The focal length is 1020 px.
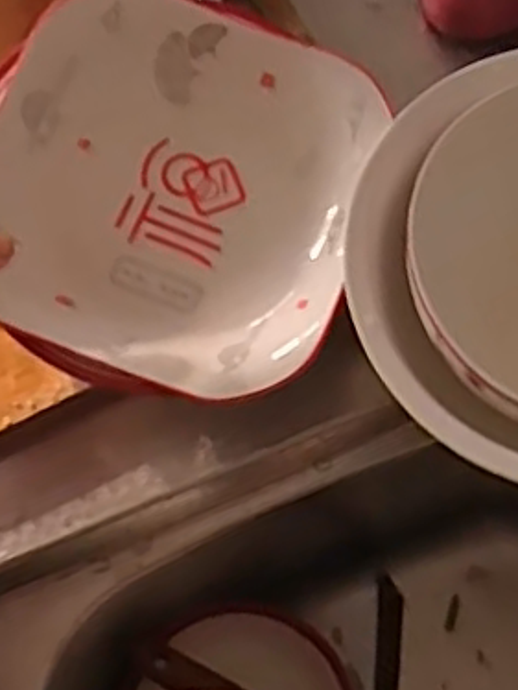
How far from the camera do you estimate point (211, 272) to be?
523 mm

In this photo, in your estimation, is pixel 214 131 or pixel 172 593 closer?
pixel 214 131

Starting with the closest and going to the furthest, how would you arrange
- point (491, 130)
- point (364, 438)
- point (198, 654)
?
point (491, 130), point (364, 438), point (198, 654)

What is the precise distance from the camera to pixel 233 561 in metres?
0.630

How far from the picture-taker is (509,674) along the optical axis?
65.9cm

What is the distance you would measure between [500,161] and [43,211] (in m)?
0.229

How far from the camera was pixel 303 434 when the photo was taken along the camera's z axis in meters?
0.533

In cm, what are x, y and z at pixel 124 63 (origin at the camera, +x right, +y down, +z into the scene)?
(-6.9, -14.6, 53.3)

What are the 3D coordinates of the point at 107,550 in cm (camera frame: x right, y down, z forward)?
(-7.8, 10.6, 53.3)

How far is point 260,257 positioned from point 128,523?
0.500 ft

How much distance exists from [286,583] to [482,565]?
5.14 inches

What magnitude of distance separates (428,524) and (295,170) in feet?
0.866

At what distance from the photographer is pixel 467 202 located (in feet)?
1.632

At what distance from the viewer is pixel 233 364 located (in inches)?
19.20

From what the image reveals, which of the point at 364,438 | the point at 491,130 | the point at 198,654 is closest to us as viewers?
the point at 491,130

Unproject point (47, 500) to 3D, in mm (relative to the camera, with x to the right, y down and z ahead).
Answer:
(-107, 79, 527)

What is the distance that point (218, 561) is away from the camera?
62.4 centimetres

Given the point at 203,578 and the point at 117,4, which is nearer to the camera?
the point at 117,4

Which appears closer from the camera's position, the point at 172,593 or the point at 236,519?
the point at 236,519

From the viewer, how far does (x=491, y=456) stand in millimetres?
443

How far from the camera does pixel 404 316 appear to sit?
473mm

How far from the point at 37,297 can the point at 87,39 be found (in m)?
0.136
